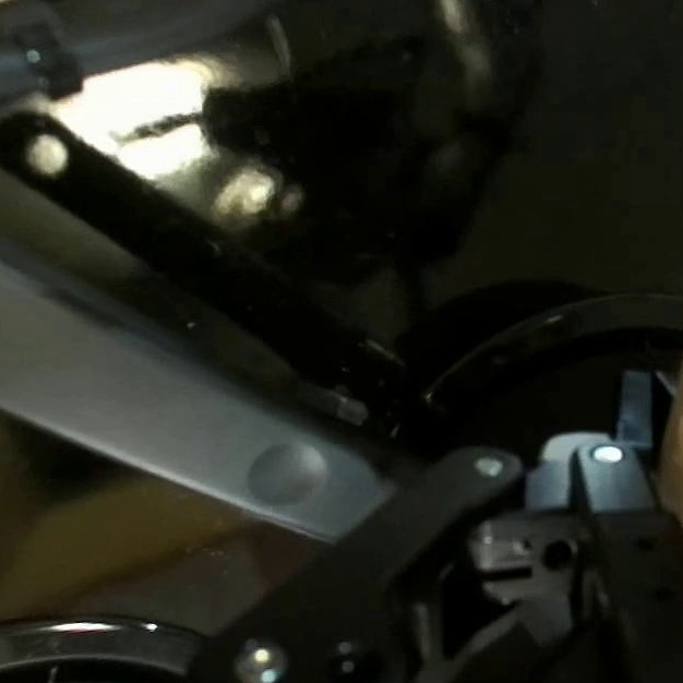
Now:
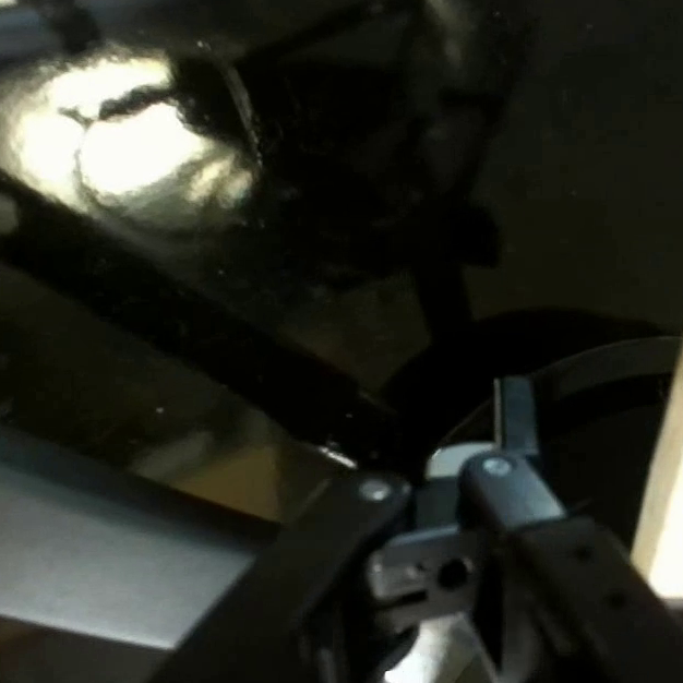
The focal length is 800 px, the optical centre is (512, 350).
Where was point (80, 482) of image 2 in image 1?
[137, 329]
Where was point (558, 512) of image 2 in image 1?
on the gripper
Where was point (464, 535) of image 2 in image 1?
on the gripper
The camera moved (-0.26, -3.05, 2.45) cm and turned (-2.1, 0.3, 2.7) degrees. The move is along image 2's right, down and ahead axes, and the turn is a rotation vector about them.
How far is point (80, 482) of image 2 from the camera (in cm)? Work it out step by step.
Match in image 1: (137, 329)
Lens distortion: small
Corrected for the turn = (137, 329) rotated by (2.1, -0.3, -2.7) degrees = (130, 317)
Disparity in y = 317 − 482 = -165 px
Pixels from centre = 317 − 350 = -33 px
Depth = (focal length × move down − pixels from centre × move ahead) ÷ disparity = (800 × (-3.05) − (-33) × 2.45) ÷ (-165) = (-2440 − (-80.85)) ÷ (-165) = -2359.15 ÷ (-165) = 14.3 cm
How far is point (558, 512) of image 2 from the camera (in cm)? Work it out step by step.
Match in image 1: it moves with the camera, so can't triangulate
Estimated depth ≈ 11.4 cm
